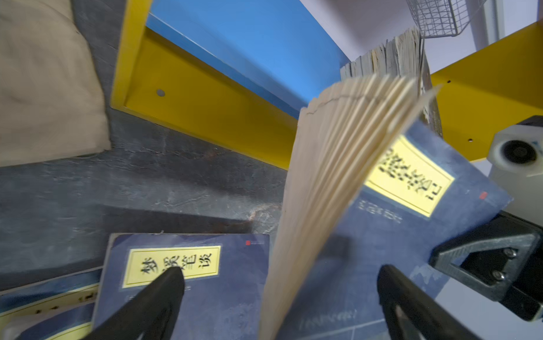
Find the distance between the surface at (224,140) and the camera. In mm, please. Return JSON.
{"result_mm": 312}
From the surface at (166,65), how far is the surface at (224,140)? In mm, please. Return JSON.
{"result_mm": 122}
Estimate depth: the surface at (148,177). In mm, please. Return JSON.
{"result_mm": 241}
